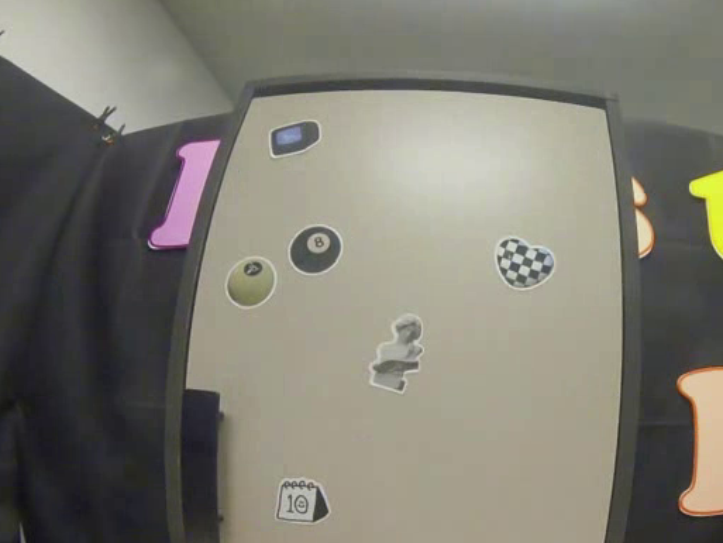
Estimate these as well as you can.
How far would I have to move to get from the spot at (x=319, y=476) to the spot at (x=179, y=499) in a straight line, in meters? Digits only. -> 0.126
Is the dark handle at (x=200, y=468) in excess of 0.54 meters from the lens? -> nope
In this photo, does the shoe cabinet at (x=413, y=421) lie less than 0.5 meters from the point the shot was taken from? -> yep
